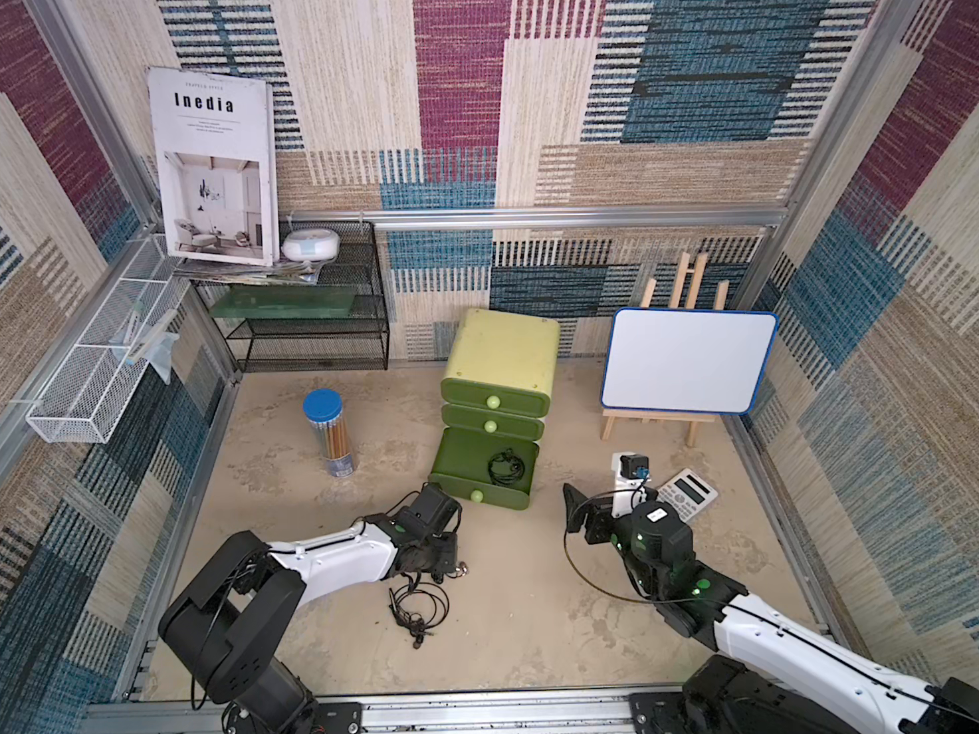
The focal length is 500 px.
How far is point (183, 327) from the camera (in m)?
1.073
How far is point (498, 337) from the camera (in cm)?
96.6
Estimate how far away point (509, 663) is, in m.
0.816
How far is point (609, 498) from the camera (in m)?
0.748
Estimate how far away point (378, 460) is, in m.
1.058
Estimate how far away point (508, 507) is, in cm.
97.3
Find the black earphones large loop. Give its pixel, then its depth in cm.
(491, 462), 103.5 cm
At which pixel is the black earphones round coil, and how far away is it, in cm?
(504, 467), 103.3 cm
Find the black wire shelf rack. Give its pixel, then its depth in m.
(337, 322), 1.168 m
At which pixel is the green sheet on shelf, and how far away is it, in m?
(233, 304), 1.022 m
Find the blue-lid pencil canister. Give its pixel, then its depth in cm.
(323, 408), 88.7 cm
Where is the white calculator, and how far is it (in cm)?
(690, 495), 98.2 cm
